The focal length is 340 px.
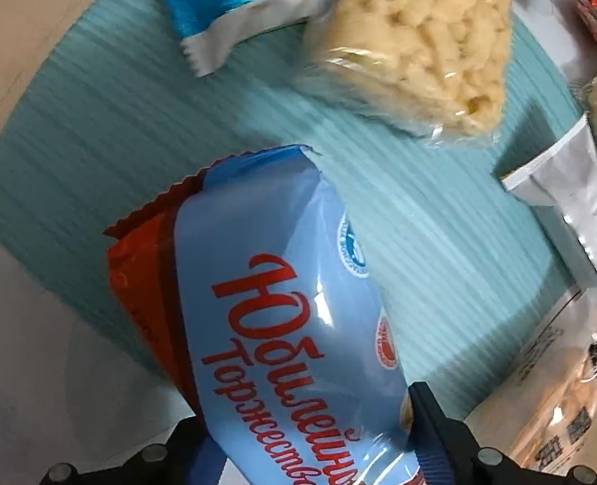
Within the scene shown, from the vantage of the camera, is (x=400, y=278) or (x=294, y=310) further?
(x=400, y=278)

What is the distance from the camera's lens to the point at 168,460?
69mm

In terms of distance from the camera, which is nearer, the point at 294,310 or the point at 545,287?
the point at 294,310

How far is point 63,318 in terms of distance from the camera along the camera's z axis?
0.318 ft

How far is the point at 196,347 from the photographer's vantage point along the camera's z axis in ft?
0.253

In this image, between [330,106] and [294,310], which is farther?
[330,106]

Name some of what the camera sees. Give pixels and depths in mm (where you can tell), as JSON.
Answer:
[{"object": "teal mat", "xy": [99, 148], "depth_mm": 94}, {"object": "light-blue biscuit pack", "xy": [287, 337], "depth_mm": 76}, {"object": "orange-red wrapper", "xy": [140, 282], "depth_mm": 74}, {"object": "grey-orange pack", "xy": [593, 237]}]

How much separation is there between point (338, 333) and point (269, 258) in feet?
0.078

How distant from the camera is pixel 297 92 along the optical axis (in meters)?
0.101

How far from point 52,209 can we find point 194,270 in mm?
65

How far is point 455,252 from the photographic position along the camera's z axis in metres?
0.115

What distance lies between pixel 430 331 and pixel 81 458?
0.157 meters

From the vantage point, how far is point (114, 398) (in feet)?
0.338

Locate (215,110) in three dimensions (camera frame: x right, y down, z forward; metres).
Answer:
(-0.025, -0.041, 0.098)

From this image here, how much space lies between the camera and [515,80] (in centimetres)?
11.1

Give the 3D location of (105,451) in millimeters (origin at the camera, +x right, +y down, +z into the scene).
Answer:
(-82, 81, 105)

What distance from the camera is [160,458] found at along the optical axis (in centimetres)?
7.0
